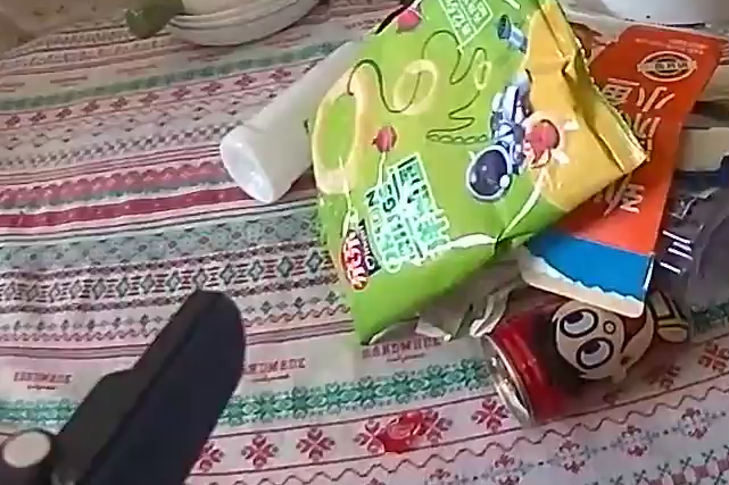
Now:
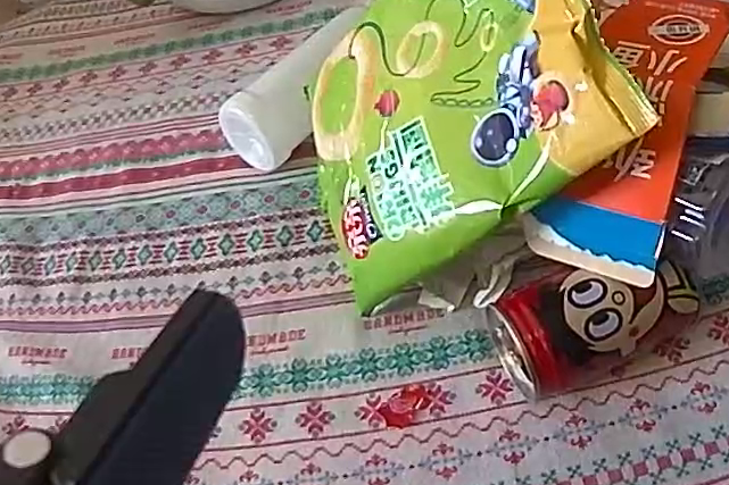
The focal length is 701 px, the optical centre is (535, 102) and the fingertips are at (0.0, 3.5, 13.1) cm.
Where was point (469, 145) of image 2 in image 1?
[464, 181]
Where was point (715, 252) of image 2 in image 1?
[704, 283]
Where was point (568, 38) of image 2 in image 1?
[558, 77]
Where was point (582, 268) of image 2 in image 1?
[574, 299]
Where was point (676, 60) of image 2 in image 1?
[663, 97]
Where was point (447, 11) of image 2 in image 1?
[442, 50]
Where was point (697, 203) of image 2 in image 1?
[685, 236]
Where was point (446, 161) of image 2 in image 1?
[442, 196]
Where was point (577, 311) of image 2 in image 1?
[569, 341]
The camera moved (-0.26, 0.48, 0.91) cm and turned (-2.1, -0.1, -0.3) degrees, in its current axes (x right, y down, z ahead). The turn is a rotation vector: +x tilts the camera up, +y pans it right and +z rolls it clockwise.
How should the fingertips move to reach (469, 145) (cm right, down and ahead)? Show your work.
Match in image 1: (464, 181)
Lens distortion: small
With the camera's turn undone = (464, 181) rotated by (2.1, 0.1, 0.3) degrees = (465, 155)
Disparity in y = 155 - 145 = 10 px
Pixels from centre = 155 - 102 = 53 px
Depth = (focal length * move down - pixels from centre * move ahead) / disparity = (701 * 0.48 - 53 * 0.91) / 10 = (336.48 - 48.23) / 10 = 288.25 / 10 = 28.8 cm
Right of the camera = (x - centre x) * depth / focal length = (469 - 535) * 28.8 / 701 = -2.7 cm
Down from the camera = (y - centre y) * depth / focal length = (145 - 102) * 28.8 / 701 = 1.8 cm
Offset = (right, down, depth) - fingertips = (-2.7, 1.8, 28.8) - (0.0, 3.5, 13.1) = (-2.7, -1.7, 15.7) cm
Would the fingertips close on that exact spot? no
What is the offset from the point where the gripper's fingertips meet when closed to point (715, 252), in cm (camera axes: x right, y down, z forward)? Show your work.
Match in image 1: (704, 283)
Lens distortion: small
With the camera's turn undone = (704, 283) rotated by (2.1, 0.1, 0.3) degrees = (703, 257)
Disparity in x = 703 - 715 = -12 px
Pixels from centre = 703 - 535 = 168 px
Depth = (focal length * move right - pixels from centre * move ahead) / disparity = (701 * (-0.26) - 168 * 0.91) / (-12) = (-182.26 - 152.88) / (-12) = -335.14 / (-12) = 27.9 cm
Right of the camera: about 7.5 cm
Down from the camera: about 6.2 cm
Offset = (right, down, depth) - fingertips = (7.5, 6.2, 27.9) - (0.0, 3.5, 13.1) = (7.5, 2.7, 14.8) cm
Would the fingertips close on that exact spot? no
